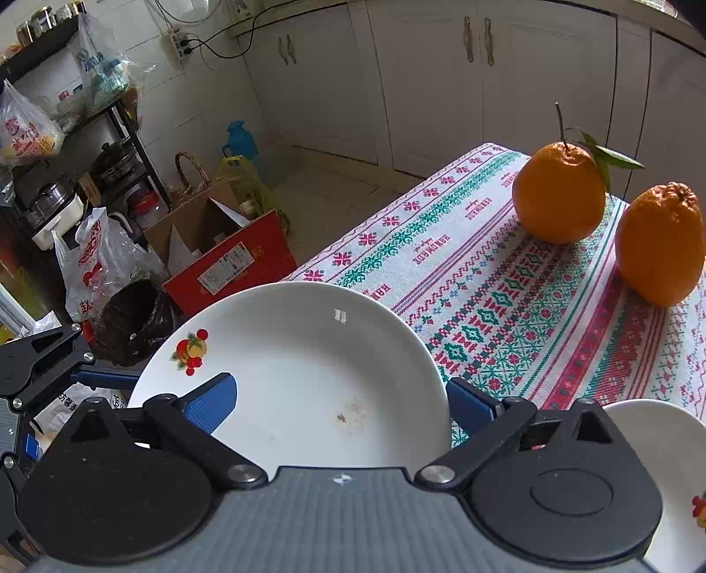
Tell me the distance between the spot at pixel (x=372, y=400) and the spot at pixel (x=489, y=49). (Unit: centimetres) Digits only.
91.7
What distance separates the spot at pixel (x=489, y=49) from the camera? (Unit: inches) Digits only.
23.7
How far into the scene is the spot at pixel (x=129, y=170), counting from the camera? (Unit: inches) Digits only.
41.8
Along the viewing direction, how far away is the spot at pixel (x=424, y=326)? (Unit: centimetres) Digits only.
20.3
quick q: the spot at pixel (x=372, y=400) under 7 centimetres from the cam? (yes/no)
no
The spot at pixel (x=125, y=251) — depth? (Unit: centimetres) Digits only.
87.3
